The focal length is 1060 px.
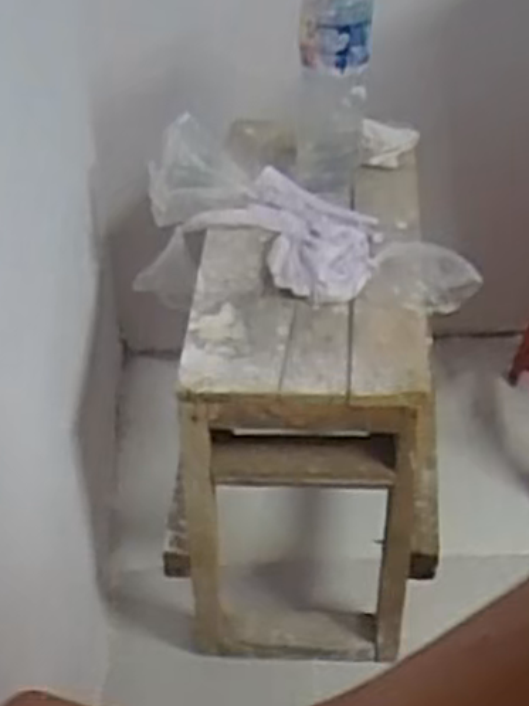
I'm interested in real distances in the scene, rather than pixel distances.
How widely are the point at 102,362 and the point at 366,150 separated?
52.0 centimetres

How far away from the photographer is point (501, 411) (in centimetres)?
174.4

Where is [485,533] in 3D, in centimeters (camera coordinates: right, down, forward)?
(33.5, 27.4, 159.5)

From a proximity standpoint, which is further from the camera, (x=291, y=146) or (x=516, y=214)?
(x=516, y=214)

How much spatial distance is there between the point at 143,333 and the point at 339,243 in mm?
526

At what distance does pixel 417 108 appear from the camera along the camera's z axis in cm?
142.6

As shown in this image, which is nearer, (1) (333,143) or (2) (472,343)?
(1) (333,143)

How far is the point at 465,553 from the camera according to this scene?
5.125ft

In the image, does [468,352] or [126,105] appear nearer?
[126,105]

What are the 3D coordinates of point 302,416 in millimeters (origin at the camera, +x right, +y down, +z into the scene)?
(41, 68, 1132)

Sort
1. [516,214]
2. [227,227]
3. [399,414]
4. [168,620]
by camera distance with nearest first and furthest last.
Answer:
[399,414], [227,227], [168,620], [516,214]

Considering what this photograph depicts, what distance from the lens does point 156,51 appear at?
4.101 feet

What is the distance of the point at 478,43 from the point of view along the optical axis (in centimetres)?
140.4

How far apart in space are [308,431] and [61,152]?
52.1 centimetres

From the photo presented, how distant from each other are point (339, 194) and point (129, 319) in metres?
0.40

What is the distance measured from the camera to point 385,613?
1.33 metres

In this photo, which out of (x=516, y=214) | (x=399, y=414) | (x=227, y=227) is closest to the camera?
(x=399, y=414)

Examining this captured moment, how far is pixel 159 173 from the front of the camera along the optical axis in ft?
4.47

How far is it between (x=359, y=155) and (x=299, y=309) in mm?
323

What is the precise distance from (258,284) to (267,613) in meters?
0.45

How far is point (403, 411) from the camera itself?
1131mm

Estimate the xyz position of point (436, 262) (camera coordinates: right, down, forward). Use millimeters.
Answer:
(197, -103, 1216)

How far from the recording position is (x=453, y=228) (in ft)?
5.32
